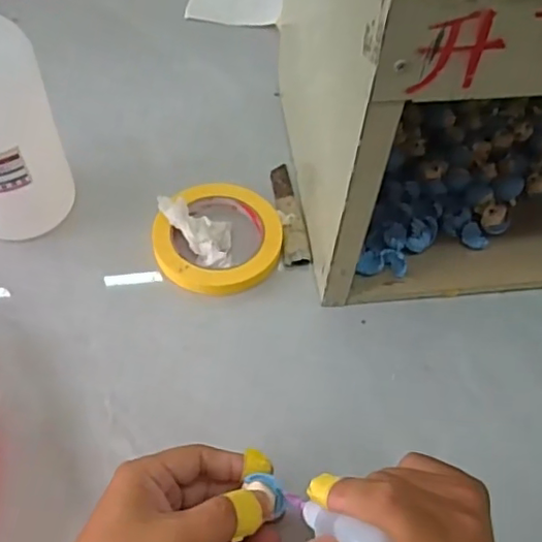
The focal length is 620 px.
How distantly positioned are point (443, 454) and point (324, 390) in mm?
94

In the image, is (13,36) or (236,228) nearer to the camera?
(13,36)

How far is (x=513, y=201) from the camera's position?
21.88 inches

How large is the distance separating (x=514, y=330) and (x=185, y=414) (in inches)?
10.49

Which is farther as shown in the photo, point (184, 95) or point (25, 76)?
point (184, 95)

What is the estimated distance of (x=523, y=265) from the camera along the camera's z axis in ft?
1.703

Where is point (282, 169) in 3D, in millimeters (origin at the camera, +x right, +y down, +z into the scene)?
(11, -96, 589)

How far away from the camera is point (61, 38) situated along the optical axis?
67.3 centimetres

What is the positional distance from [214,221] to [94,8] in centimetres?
35.1

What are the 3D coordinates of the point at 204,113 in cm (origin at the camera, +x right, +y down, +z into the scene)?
(-6.6, -15.7, 61.7)

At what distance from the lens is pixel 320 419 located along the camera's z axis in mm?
446

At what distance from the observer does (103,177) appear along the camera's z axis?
56.2 cm

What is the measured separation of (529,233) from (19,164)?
0.419 m

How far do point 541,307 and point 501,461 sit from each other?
0.140 metres

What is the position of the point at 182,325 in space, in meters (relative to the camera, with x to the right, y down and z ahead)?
(-0.071, 0.044, 0.495)

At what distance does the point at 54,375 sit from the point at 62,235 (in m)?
0.134

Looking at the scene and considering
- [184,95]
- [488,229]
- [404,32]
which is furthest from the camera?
[184,95]

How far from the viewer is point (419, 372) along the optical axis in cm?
47.6

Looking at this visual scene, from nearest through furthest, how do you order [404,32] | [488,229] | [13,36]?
1. [404,32]
2. [13,36]
3. [488,229]

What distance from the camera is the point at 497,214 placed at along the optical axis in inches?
20.78

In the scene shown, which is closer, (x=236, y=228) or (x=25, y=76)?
(x=25, y=76)

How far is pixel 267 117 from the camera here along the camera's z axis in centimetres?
62.4

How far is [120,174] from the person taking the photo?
56.5cm
